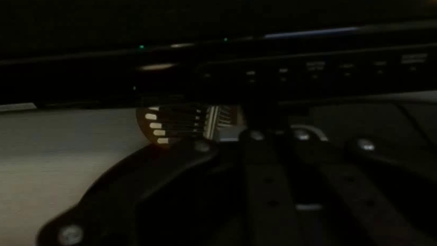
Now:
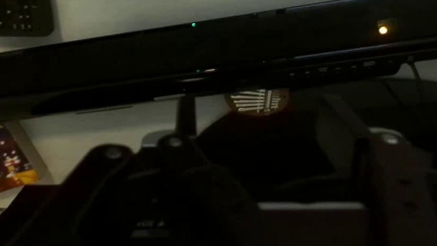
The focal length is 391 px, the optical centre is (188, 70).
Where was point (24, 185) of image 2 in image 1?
out of view
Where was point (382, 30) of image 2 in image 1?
out of view
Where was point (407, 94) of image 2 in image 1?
out of view
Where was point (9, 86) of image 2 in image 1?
out of view
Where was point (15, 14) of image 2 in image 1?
out of view
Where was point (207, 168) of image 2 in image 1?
on the gripper
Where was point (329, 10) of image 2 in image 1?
out of view
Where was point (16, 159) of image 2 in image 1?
out of view
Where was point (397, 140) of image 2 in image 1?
on the gripper
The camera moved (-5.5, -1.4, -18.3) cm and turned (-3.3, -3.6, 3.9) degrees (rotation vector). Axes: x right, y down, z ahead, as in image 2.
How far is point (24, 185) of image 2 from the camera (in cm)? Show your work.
Same point in image 1: out of view, so can't triangulate
Depth ~ 49.5 cm
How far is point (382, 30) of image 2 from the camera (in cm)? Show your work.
Same point in image 1: out of view, so can't triangulate
Depth ~ 33.3 cm
